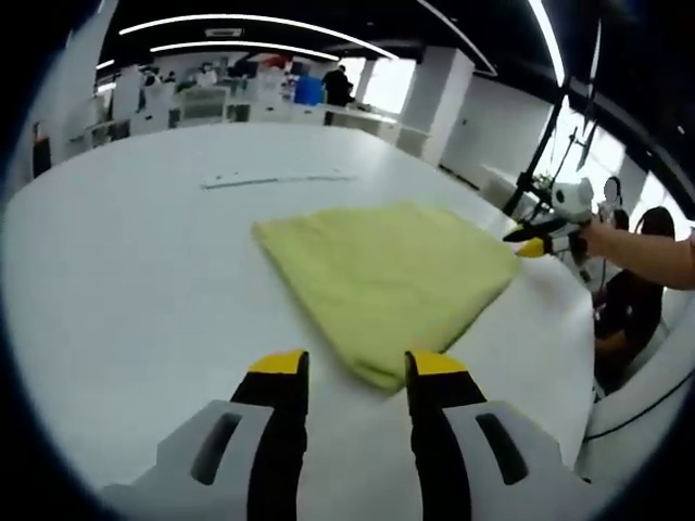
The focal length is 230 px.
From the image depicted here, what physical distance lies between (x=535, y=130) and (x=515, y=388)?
14.768 ft

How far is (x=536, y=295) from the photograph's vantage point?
0.935 ft

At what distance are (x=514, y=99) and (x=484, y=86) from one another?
0.634 metres

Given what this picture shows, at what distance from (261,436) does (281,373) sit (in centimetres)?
3.7

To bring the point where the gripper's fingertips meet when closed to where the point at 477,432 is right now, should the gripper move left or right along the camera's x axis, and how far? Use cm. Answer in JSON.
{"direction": "right", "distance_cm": 3.7}

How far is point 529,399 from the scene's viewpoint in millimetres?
152

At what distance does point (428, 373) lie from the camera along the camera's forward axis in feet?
0.266

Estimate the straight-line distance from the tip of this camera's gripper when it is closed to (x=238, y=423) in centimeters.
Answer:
8.1

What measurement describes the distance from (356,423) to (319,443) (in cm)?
3.3

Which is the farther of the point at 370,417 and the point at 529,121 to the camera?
the point at 529,121

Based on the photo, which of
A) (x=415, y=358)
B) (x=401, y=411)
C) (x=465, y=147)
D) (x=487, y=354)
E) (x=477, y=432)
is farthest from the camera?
(x=465, y=147)

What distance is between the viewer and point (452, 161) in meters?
4.172

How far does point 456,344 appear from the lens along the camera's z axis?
0.210m

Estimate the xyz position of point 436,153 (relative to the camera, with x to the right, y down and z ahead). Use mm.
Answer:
(1471, -1911, 3788)

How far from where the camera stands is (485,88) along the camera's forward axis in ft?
9.674

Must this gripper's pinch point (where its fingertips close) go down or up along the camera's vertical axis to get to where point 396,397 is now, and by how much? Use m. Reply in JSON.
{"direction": "down", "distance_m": 0.065}

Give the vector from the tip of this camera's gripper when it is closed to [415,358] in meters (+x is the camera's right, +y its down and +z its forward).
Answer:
(0.029, -0.005, -0.031)

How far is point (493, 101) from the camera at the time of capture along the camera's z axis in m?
2.979

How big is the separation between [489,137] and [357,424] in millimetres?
4723

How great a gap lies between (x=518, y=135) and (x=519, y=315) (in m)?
4.405

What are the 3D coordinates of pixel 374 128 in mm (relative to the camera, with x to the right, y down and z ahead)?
(220, -1602, 2561)

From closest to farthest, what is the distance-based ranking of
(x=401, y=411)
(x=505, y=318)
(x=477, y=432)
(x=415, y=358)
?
1. (x=477, y=432)
2. (x=415, y=358)
3. (x=401, y=411)
4. (x=505, y=318)

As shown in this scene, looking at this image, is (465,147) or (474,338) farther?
(465,147)

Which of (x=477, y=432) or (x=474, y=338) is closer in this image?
(x=477, y=432)

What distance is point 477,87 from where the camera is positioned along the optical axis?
3.062 meters

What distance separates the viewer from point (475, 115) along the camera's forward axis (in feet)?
11.110

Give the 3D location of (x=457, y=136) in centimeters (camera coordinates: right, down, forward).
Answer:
(203.7, -242.8, 386.3)
